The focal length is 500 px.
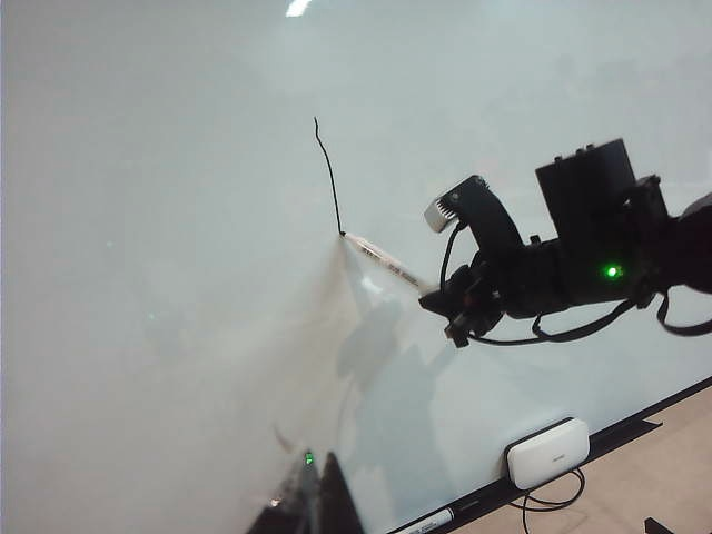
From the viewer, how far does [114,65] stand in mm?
435

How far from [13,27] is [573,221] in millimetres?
463

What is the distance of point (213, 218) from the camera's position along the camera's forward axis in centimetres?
49.2

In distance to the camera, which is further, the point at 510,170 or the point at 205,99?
the point at 510,170

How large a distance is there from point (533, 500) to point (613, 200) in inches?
57.84

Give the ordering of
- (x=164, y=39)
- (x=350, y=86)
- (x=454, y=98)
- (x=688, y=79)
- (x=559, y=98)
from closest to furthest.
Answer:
(x=164, y=39) → (x=350, y=86) → (x=454, y=98) → (x=559, y=98) → (x=688, y=79)

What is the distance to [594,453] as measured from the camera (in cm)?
73.5

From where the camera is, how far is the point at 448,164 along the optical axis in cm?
57.9

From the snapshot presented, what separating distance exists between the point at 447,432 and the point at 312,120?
0.42m

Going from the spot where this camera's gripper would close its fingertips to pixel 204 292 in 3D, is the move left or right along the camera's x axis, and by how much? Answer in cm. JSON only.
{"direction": "left", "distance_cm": 15.1}

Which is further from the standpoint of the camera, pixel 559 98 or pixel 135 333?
pixel 559 98

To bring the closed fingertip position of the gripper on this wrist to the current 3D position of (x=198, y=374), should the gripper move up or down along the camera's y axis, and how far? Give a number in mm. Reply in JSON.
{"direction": "down", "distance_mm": 70}

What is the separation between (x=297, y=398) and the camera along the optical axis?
56.3 cm

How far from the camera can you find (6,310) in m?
0.44

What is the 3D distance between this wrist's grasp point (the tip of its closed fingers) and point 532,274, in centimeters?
34.2

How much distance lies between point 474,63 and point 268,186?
27.1 cm

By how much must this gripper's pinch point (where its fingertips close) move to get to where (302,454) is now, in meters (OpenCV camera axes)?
(-0.063, 0.175, 0.483)

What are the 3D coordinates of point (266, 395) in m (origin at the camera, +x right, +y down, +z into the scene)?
(-0.108, 0.138, 0.548)

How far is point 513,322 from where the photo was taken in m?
0.66

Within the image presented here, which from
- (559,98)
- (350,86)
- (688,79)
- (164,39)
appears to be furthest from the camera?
(688,79)

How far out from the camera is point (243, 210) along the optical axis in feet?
1.65

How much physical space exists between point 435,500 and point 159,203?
0.50 meters

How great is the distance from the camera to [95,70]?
1.413 ft

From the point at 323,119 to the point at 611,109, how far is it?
0.39 metres

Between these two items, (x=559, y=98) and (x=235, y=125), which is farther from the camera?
(x=559, y=98)

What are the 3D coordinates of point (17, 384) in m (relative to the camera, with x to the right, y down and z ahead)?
(-0.312, 0.104, 0.454)

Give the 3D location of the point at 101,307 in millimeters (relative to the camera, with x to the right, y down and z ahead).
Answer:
(-244, 36, 469)
